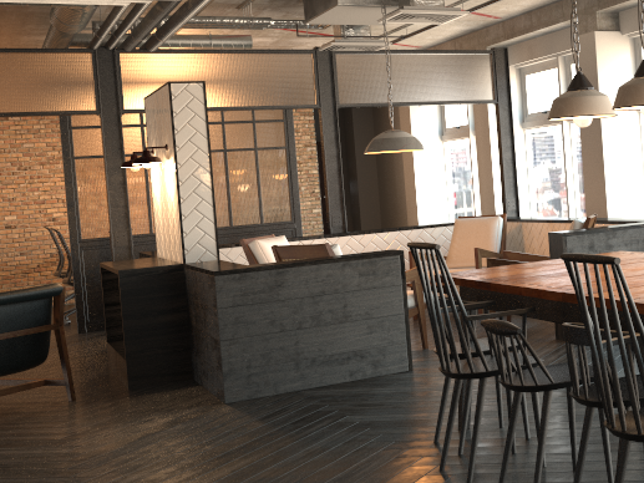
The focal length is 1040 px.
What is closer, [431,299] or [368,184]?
[431,299]

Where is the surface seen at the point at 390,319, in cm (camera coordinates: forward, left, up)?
(739, -45, -53)

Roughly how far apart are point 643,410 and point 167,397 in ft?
15.4

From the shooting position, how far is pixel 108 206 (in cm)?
1107

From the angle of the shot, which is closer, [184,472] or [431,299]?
[431,299]

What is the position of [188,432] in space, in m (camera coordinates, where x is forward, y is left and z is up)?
(6.45, 0.66, -1.04)

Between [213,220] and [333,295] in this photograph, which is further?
[213,220]

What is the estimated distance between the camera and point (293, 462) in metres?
5.39

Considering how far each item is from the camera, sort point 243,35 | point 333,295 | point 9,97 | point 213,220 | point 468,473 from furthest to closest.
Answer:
point 243,35 > point 9,97 > point 213,220 > point 333,295 > point 468,473

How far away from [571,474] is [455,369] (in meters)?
0.68

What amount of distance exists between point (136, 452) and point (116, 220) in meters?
5.24

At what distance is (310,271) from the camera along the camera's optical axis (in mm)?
7247

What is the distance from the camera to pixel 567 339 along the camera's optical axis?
3741 millimetres

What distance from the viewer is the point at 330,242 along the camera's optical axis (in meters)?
10.8

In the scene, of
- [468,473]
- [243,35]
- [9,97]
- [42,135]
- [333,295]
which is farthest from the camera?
[42,135]

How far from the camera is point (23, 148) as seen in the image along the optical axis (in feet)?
51.1

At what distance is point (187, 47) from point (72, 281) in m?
2.94

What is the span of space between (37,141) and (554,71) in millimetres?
6939

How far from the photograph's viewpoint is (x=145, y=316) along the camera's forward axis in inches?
323

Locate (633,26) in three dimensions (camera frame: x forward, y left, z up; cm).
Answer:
(997, -292, 213)

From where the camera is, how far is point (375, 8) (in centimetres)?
968

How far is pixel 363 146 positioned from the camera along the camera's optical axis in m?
18.3

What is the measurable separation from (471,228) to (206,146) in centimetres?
311
